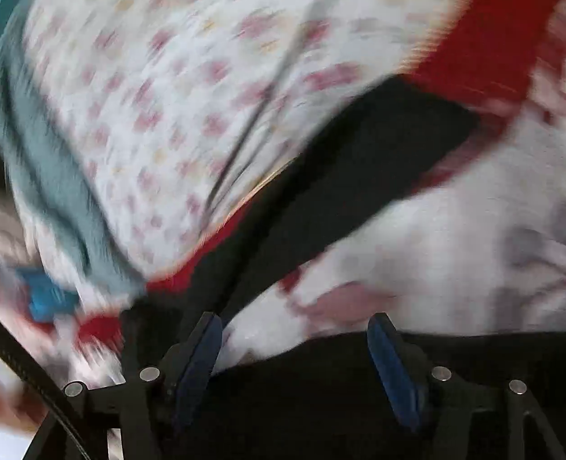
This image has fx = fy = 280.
Depth to the spot at (438, 325), please. ~0.111 m
How far away does the spot at (100, 108) sit from the point where this was shot? ~0.317 m
does the spot at (521, 311) sit further than 0.03 m away from the lens yes
Check whether the spot at (148, 135) lies at a greater depth than the spot at (415, 95). yes
The spot at (111, 313) and the spot at (249, 365): which one is nearer to the camera? the spot at (249, 365)
Please give distance of the spot at (521, 311) from the spot at (415, 95). ~0.172 m
